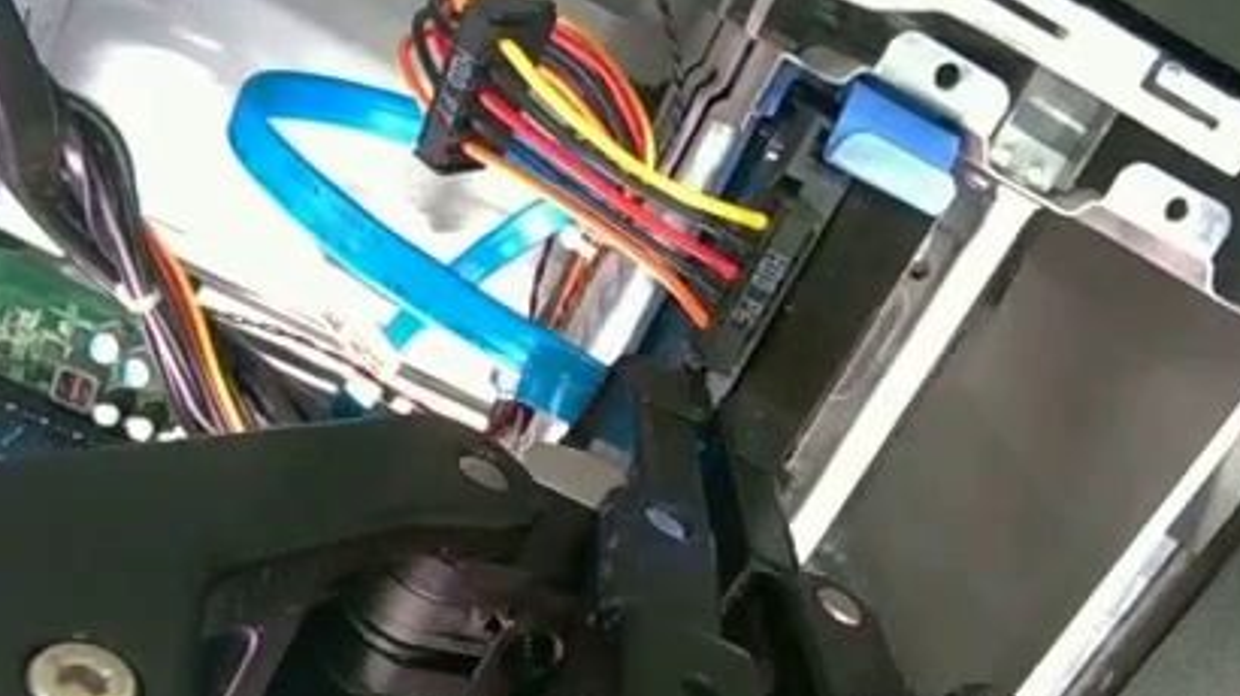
What's the depth to the blue bracket at x=893, y=134?
A: 31 centimeters B: 16 centimeters
Answer:
B
Give the depth of the disk at x=863, y=313 relative to the camera.
A: 4 centimeters B: 8 centimeters C: 17 centimeters D: 2 centimeters
Answer:
C
Wider than 3 centimeters? I mean the blue bracket at x=893, y=134.
A: No B: Yes
Answer:
A
